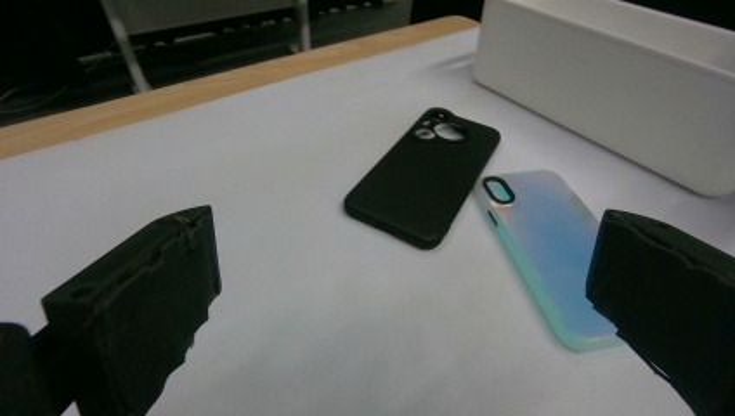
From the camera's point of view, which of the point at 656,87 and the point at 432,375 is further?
the point at 656,87

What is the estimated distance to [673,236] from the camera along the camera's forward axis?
7.2cm

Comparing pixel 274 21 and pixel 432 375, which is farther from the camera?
pixel 274 21

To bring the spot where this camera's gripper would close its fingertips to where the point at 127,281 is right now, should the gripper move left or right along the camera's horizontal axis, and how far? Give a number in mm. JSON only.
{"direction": "left", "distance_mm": 48}

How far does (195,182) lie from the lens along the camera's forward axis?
295 millimetres

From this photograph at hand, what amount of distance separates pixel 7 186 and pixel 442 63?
442 millimetres

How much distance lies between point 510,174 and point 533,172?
19 millimetres

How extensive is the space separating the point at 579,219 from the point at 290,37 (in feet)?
6.80

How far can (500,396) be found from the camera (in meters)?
0.19

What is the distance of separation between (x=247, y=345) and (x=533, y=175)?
24.7 cm

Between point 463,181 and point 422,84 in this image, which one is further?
point 422,84

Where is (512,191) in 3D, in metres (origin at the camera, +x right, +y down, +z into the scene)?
(0.111, -0.013, 0.290)

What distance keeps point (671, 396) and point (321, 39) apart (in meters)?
2.17

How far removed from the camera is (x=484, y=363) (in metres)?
0.20

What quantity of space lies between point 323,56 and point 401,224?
0.34 metres

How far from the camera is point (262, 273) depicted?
0.24 m

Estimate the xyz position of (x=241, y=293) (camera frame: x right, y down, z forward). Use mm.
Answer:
(-76, 51, 227)

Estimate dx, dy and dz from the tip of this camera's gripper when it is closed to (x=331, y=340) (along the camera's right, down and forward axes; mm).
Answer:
(-29, 66, 95)

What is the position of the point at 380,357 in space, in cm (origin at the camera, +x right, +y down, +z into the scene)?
(0.7, 8.1, 20.3)

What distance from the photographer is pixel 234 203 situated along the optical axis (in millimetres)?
280

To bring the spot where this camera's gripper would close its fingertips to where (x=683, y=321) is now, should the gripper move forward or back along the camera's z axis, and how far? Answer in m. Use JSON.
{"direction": "back", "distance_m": 0.047}

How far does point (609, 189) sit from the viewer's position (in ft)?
1.02

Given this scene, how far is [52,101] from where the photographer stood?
1.49 metres

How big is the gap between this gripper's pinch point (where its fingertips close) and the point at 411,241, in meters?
0.15

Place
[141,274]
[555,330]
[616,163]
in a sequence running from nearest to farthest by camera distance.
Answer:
1. [141,274]
2. [555,330]
3. [616,163]

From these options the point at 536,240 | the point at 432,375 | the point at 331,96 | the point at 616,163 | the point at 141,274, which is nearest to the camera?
the point at 141,274

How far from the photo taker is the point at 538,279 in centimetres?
24.1
